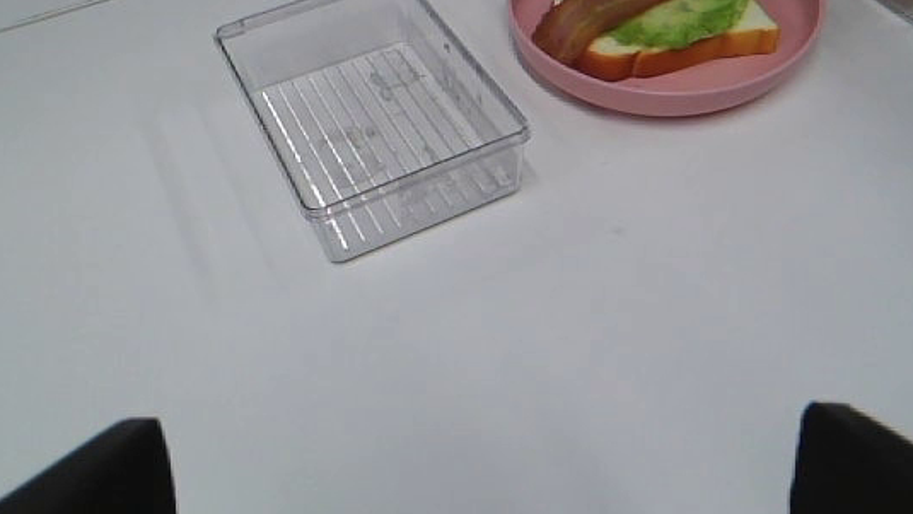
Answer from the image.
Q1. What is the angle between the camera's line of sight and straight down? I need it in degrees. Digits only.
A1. 40

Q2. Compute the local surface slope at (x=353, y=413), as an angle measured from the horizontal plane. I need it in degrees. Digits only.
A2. 0

